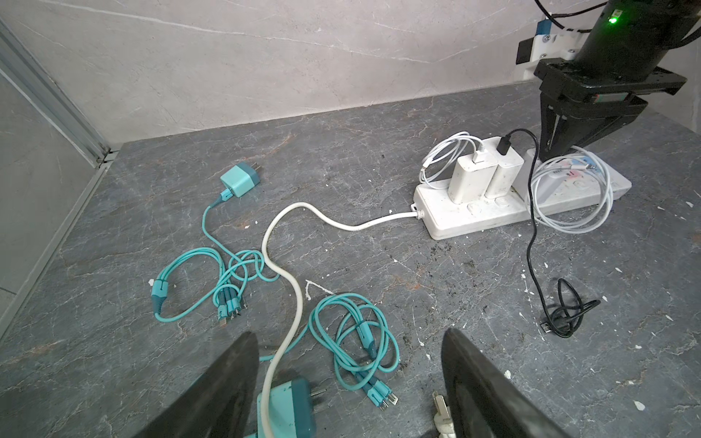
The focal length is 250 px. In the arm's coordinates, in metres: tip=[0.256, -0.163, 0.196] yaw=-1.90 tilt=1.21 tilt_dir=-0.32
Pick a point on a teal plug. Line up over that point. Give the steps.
Teal plug: at (292, 405)
Going straight down, the gripper lands at: (355, 408)
Error right in the image ≈ -0.055 m
Error up in the image ≈ -0.001 m
Image right, in the arm's axes = (cos(yaw), sin(yaw)) = (cos(-1.90), sin(-1.90)) = (-0.323, -0.946)
Image up, in the arm's axes = (-sin(yaw), cos(yaw)) = (0.946, -0.323)
Move = error right * image right + error up * image up = -0.055 * (-0.323, -0.946) + (-0.001) * (0.946, -0.323) = (0.017, 0.052) m
Goal = tip + move = (0.256, -0.163) + (0.017, 0.052) = (0.273, -0.111) m
Distance to move = sqrt(0.017^2 + 0.052^2) = 0.055 m
Lined up before the move (within 0.02 m)? 0.055 >= 0.02, so no
